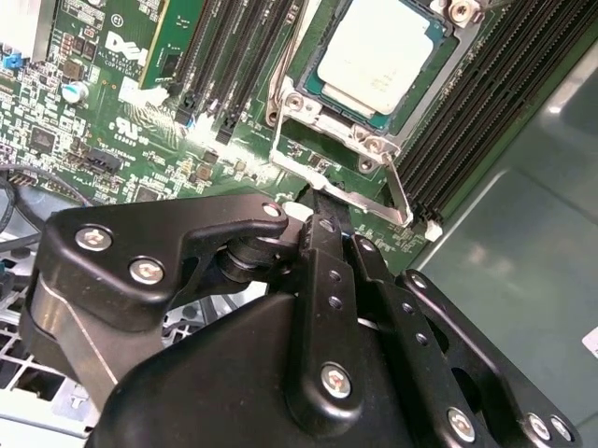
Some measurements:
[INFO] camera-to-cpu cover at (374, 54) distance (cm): 16.7
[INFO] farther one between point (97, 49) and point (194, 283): point (97, 49)
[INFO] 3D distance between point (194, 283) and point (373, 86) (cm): 12.7
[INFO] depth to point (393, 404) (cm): 7.1
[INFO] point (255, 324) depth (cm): 7.4
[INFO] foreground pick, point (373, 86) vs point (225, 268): point (225, 268)
